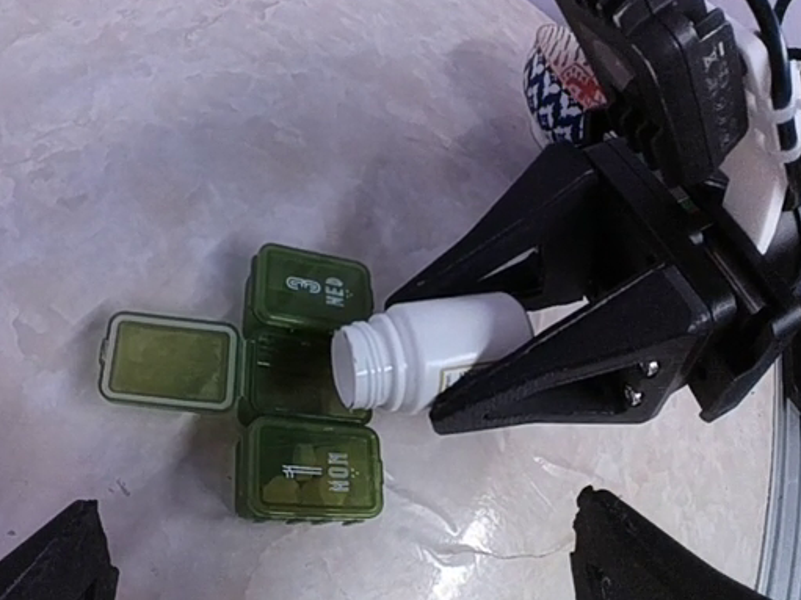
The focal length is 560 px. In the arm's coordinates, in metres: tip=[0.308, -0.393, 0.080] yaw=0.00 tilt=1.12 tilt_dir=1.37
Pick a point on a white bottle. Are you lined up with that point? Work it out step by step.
White bottle: pixel (397, 359)
Spot straight below the gripper: (251, 560)
Error right in the image ≈ 0.026 m
Error up in the image ≈ 0.050 m
Image right, in the arm's axes = (cos(yaw), sin(yaw)) = (cos(0.00), sin(0.00)) = (1.000, 0.000)
Image up, in the arm's axes = (-sin(yaw), cos(yaw)) = (0.000, 1.000)
Move = error right × image right + error up × image up = 0.026 × (1.000, 0.000) + 0.050 × (0.000, 1.000) = (0.026, 0.050) m
New position = tip + move = (0.308, -0.393) + (0.026, 0.050) = (0.334, -0.343) m
Length of the move = √(0.026² + 0.050²) = 0.056 m
Lined up (within 0.02 m)? 0.056 ≥ 0.02, so no
